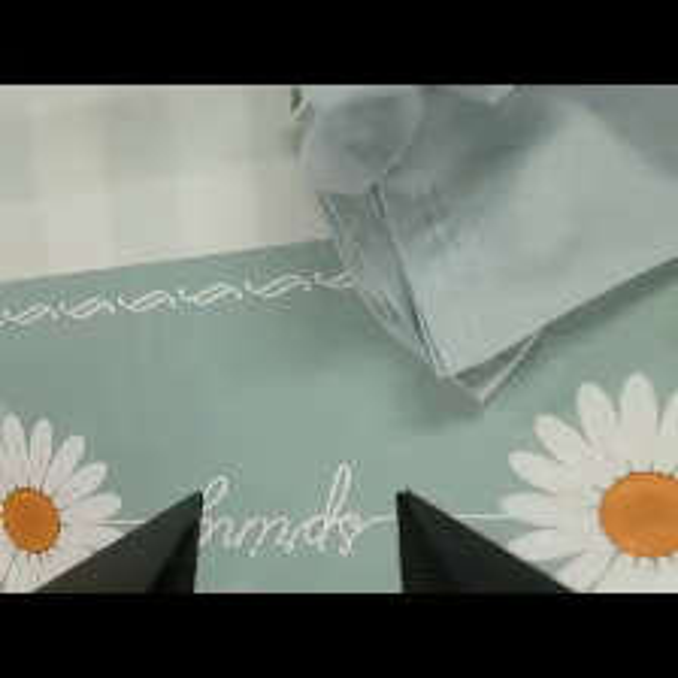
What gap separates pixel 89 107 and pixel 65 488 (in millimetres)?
201

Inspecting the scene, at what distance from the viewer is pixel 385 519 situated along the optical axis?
33.6cm

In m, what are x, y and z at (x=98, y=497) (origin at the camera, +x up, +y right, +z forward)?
(-0.066, -0.106, 0.377)

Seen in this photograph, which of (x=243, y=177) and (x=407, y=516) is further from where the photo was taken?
(x=243, y=177)

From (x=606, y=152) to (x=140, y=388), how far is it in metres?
0.244

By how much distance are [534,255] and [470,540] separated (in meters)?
0.184

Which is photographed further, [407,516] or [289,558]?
[289,558]

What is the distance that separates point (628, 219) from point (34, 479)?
0.324 meters

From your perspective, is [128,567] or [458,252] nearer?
[128,567]

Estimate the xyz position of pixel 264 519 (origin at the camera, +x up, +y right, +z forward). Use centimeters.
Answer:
(-7.2, -1.5, 35.2)

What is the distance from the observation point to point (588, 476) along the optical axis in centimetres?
30.9

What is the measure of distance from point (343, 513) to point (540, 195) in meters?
0.172

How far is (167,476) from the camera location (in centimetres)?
36.4

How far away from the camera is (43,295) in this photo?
0.369 metres

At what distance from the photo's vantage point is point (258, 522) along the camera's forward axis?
0.354 metres

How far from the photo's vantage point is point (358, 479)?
337 mm

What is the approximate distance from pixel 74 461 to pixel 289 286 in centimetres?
15.4

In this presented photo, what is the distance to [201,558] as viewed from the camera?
14.33 inches

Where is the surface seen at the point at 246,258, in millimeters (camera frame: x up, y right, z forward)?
(58, -23, 339)

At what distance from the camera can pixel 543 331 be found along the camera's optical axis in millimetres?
308

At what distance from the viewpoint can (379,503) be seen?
33.6cm
